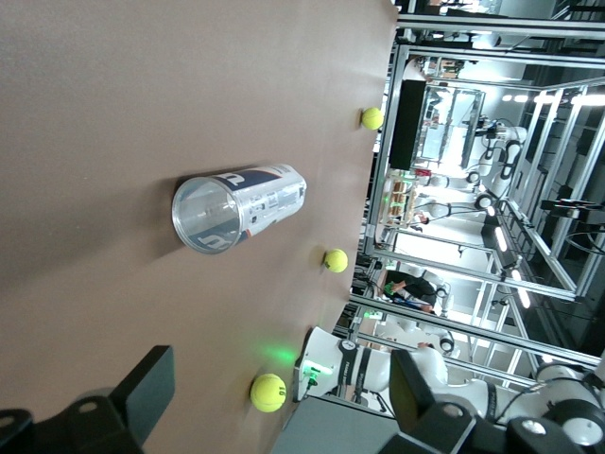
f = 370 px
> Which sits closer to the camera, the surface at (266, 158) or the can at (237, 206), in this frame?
The can at (237, 206).
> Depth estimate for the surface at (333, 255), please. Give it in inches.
40.9 in.
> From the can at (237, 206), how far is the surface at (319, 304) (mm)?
825 mm.
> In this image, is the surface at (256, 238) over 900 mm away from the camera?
Nope.
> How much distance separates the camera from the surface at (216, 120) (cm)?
39.5 cm.
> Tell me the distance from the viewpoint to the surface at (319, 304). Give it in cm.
112.1 cm.
